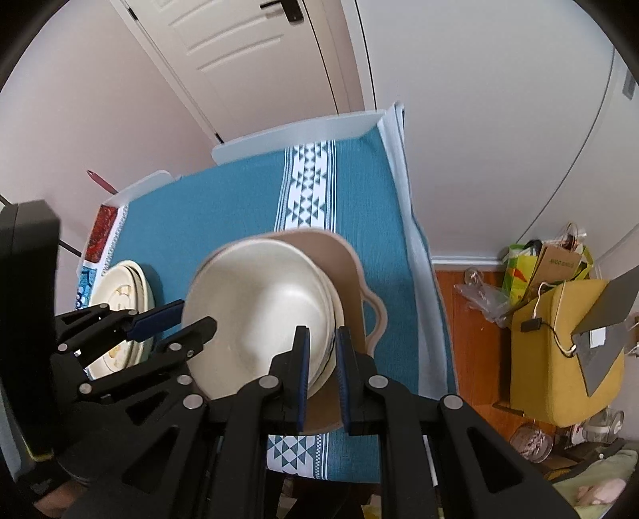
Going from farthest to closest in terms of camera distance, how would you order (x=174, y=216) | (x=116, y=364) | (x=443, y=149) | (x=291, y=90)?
(x=291, y=90) → (x=443, y=149) → (x=174, y=216) → (x=116, y=364)

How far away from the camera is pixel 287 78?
948 mm

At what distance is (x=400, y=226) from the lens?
0.246 metres

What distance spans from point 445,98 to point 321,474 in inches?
22.86

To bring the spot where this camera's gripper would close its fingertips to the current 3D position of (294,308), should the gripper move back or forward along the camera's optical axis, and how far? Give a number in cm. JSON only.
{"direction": "forward", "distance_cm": 2.9}

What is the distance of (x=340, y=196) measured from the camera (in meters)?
0.278

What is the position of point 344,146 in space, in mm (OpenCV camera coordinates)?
(36, -172, 304)

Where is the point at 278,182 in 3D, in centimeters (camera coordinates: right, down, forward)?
(-5.2, -12.0, 31.1)

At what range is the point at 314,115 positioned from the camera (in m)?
1.171

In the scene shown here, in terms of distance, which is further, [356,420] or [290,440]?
[290,440]

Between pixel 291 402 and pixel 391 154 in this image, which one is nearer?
pixel 291 402

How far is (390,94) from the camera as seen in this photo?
13.57 inches

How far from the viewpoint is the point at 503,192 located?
1.667ft

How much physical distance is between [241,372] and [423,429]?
5.12 inches

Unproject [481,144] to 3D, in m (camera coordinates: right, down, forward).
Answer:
(0.356, -0.279, 0.395)

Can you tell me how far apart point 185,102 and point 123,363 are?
4.852ft

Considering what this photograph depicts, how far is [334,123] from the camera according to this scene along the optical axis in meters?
0.292

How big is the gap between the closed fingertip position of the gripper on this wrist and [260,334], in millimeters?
53

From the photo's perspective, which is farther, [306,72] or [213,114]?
[213,114]

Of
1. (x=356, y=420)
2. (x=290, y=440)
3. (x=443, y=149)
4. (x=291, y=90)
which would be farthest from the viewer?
(x=291, y=90)

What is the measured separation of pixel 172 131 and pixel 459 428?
152.9 cm

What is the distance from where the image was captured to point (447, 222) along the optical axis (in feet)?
2.343

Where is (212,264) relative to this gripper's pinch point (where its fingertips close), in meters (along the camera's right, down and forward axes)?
(-0.071, -0.042, 0.024)

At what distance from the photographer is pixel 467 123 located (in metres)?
0.360

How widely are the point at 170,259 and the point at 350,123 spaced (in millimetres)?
323

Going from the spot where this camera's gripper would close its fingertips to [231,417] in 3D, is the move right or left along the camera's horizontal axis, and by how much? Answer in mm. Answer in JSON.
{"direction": "left", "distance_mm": 26}

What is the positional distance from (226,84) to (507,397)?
6.651 ft
